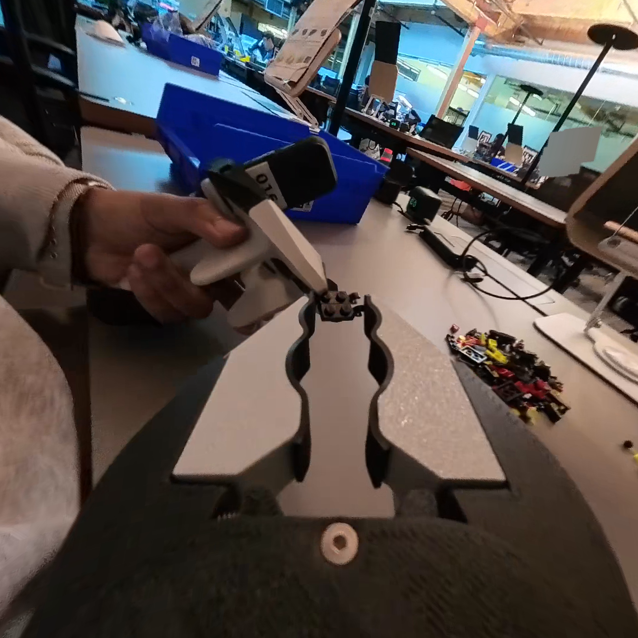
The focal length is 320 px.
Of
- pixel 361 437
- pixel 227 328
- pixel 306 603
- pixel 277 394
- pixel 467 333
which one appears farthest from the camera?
pixel 467 333

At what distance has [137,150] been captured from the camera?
52.7 cm

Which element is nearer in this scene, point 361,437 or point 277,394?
point 277,394

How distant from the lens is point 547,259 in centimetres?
183.4

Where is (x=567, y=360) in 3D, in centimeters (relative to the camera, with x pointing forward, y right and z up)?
(39.0, 32.5, -5.4)

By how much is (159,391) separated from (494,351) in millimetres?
318

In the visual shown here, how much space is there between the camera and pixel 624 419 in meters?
0.321

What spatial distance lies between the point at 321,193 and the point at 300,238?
0.433ft

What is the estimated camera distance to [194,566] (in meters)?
0.048

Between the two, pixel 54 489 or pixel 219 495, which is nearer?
pixel 219 495

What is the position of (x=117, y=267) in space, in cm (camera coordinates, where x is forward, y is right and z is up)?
(22.0, -13.1, 3.4)

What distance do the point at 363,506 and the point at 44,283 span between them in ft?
0.883

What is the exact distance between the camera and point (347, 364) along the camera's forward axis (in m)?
0.265

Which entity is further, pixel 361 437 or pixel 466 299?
pixel 466 299

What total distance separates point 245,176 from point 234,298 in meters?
0.077

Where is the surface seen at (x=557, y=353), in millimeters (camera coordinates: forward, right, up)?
(396, 316, -45)

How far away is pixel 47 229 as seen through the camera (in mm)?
210

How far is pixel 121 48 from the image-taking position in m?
1.255

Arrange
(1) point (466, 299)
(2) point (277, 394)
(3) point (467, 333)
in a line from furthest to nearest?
(1) point (466, 299)
(3) point (467, 333)
(2) point (277, 394)

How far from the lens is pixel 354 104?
4.124 meters

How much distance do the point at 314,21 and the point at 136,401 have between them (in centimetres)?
142.7

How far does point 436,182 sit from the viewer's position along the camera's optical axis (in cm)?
222.9

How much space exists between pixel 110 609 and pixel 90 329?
218 millimetres
